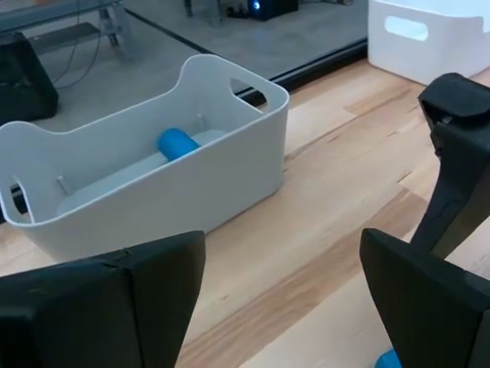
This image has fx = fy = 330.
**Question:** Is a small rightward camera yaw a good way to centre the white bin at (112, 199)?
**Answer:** no

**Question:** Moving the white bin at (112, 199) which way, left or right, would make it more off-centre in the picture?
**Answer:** left

